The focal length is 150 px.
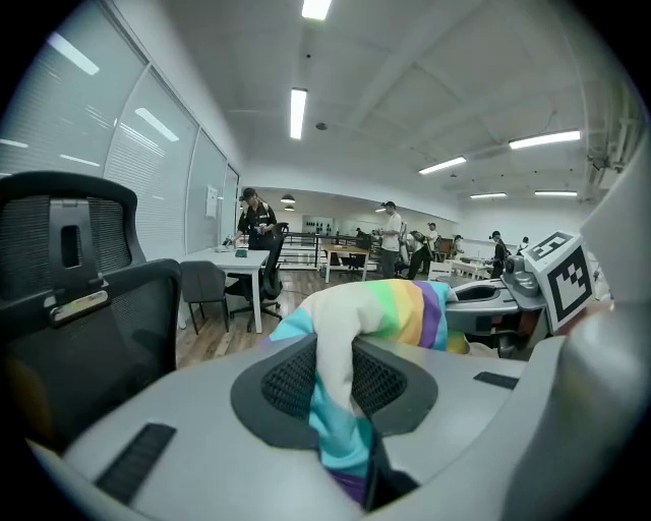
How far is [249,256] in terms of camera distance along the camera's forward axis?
168.3cm

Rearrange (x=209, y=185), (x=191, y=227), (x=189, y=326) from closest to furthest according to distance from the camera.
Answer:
1. (x=189, y=326)
2. (x=191, y=227)
3. (x=209, y=185)

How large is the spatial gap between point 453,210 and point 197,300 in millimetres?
7386

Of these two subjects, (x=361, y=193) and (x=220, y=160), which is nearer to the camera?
(x=220, y=160)

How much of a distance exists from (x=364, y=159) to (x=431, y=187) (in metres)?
2.62

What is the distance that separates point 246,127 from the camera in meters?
2.62

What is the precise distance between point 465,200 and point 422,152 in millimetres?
3429

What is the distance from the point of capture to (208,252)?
1.72m

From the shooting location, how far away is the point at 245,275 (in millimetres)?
1413

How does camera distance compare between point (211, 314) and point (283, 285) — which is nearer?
point (211, 314)

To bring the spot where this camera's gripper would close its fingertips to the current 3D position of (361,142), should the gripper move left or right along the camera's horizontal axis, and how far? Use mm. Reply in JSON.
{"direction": "right", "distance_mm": 915}

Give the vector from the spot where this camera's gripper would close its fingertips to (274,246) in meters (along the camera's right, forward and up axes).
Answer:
(-0.520, 1.347, 0.179)

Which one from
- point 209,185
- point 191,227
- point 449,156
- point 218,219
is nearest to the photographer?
point 191,227

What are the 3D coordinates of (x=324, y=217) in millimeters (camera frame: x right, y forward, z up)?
(-47, 4780, 1347)

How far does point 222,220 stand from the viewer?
251.0 centimetres

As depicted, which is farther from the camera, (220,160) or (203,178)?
(220,160)

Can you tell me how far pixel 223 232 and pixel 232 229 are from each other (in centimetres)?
57.0

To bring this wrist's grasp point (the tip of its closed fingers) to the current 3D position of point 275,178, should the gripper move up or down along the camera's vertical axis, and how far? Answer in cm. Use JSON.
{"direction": "up", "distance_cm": 208.8}

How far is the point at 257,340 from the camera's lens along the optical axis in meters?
1.37

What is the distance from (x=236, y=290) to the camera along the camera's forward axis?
147.7 centimetres

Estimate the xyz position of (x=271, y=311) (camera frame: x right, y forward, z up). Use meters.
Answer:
(-0.666, 1.739, -0.631)

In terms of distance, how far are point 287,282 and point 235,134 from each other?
319.4 centimetres

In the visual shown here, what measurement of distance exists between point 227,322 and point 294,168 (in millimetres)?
3664

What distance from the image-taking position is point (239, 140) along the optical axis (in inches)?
99.58

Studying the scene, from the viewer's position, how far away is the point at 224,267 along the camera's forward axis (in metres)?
1.27

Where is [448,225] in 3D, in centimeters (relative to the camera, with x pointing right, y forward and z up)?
(486.9, 515.1, 137.1)

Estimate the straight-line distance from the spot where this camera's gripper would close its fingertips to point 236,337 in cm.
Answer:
170.9
